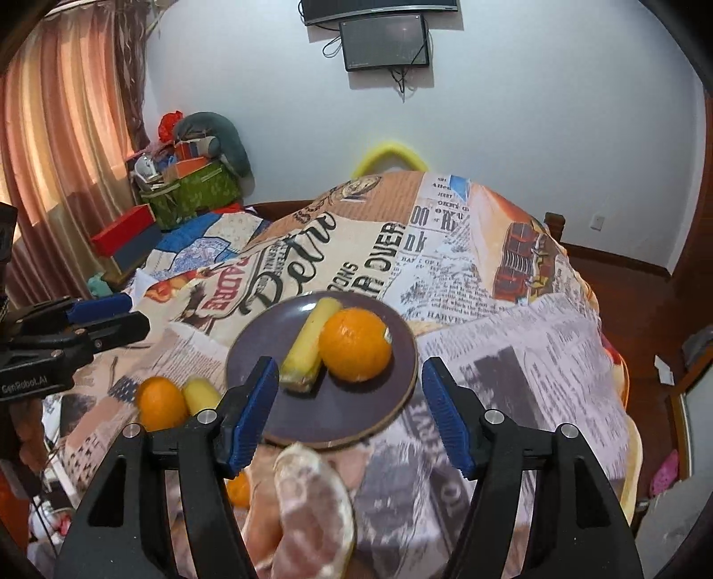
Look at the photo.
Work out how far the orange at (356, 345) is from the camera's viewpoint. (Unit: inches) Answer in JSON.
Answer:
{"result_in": 8.9}
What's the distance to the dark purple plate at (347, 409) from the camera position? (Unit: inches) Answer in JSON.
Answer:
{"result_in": 9.0}
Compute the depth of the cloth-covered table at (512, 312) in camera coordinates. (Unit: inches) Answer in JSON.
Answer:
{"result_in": 11.9}
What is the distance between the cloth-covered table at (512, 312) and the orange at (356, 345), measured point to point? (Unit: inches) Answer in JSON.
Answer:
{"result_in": 8.4}
